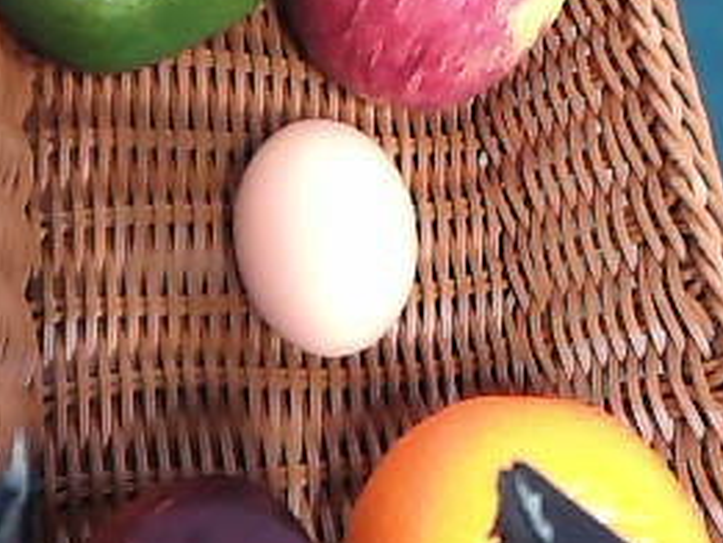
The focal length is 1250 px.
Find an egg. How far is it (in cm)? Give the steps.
Pixel: (319, 211)
Endpoints: (325, 120), (325, 355)
Apparent span = 355 - 120 = 235 px
Physical span ≈ 5.7 cm
Depth = focal length × physical span / apparent span = 1250 × 5.7 / 235 = 30.3 cm
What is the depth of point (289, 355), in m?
0.317
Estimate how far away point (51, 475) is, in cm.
28.8
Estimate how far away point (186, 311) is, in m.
0.313
